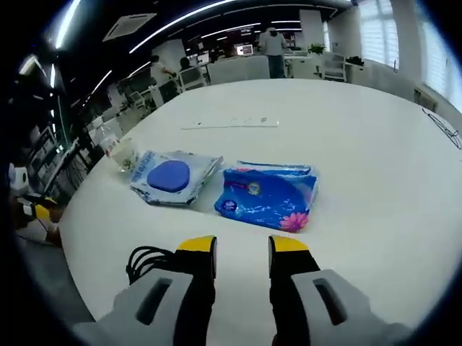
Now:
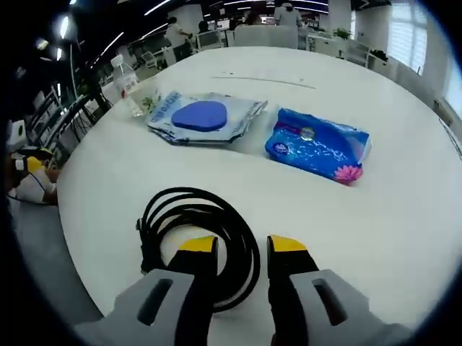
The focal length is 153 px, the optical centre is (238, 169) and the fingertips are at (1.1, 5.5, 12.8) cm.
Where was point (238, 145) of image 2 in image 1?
[196, 204]
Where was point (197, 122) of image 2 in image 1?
[166, 184]
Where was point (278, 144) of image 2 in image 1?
[227, 201]
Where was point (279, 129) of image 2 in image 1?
[228, 186]
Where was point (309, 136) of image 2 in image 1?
[255, 190]
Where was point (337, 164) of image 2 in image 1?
[283, 214]
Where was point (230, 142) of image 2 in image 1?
[188, 203]
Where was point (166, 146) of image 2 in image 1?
[143, 206]
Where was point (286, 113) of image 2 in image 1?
[232, 172]
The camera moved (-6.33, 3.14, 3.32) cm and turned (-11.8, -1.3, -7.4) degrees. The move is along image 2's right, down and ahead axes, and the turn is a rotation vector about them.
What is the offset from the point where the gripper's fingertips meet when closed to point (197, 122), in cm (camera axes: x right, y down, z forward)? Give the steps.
Same point in image 1: (166, 184)
Lens distortion: too large to triangulate
Depth by eye ≈ 22.7 cm
Right of the camera ≈ -6.4 cm
Down from the camera ≈ -7.3 cm
From the fingertips = (right, down, depth) - fingertips = (-6.4, -7.3, 22.7) - (1.1, 5.5, 12.8) = (-7.5, -12.8, 9.9) cm
Between the fingers? no
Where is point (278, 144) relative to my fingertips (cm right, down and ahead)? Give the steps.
Same point in image 1: (227, 201)
Lens distortion: small
With the camera's turn undone = (227, 201) rotated by (11.8, 1.3, 7.4) degrees = (229, 168)
Shift in x = 229 - 278 = -49 px
Pixels from centre = 229 - 238 = -9 px
Depth = (focal length × move right - pixels from centre × move ahead) / shift = (153 × (-6.33) - (-9) × 3.32) / (-49) = (-968.49 - (-29.88)) / (-49) = -938.61 / (-49) = 19.2 cm
Right of the camera ≈ 5.2 cm
Down from the camera ≈ -3.2 cm
From the fingertips = (right, down, depth) - fingertips = (5.2, -3.2, 19.2) - (1.1, 5.5, 12.8) = (4.1, -8.7, 6.4) cm
Between the fingers? no
